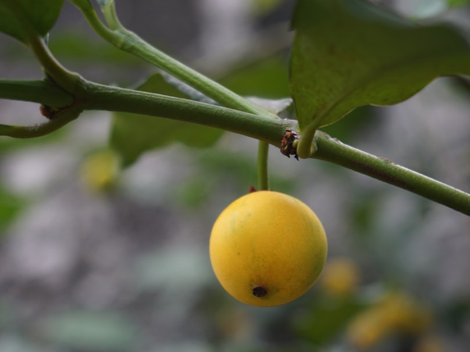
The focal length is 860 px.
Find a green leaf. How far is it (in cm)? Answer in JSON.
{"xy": [155, 128], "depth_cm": 9.2}
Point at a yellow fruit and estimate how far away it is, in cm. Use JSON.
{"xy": [267, 248], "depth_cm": 6.8}
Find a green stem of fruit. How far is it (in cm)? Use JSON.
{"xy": [263, 165], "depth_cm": 7.5}
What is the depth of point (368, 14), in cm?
5.6
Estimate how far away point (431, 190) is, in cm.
6.3
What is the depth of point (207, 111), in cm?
6.5
